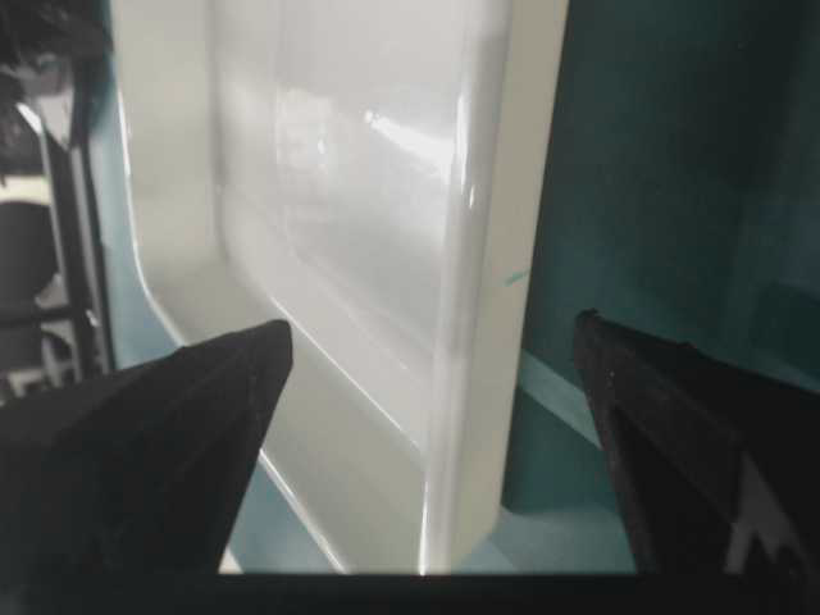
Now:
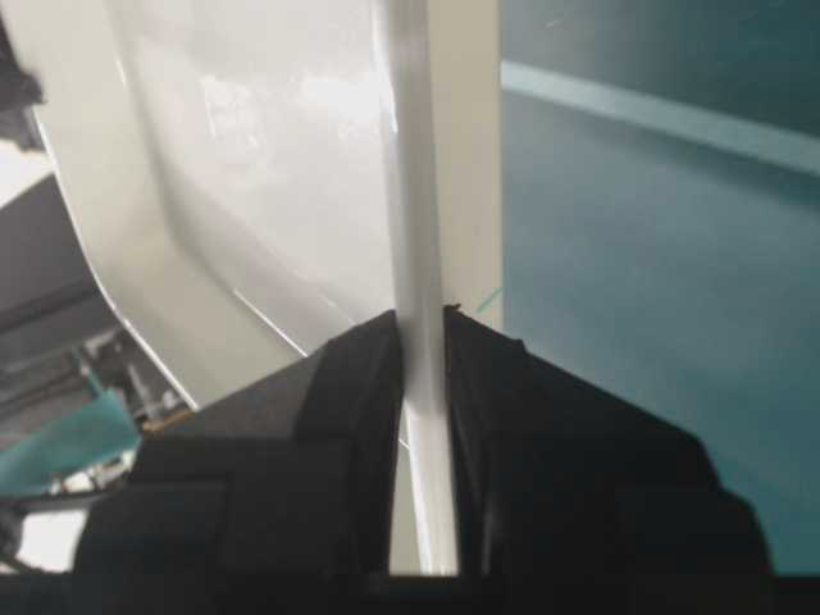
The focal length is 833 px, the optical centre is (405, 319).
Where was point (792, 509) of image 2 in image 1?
out of view
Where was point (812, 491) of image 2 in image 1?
out of view
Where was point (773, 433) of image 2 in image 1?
out of view
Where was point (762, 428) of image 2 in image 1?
out of view
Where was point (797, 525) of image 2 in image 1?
out of view
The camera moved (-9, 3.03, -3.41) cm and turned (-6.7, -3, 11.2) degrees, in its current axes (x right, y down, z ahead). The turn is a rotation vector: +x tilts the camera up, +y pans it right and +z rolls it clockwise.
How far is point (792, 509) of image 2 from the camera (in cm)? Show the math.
Match in image 1: out of view, so can't triangulate
Estimated depth ≈ 33.5 cm
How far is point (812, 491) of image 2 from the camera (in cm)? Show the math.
Match in image 1: out of view, so can't triangulate
Estimated depth ≈ 32.1 cm
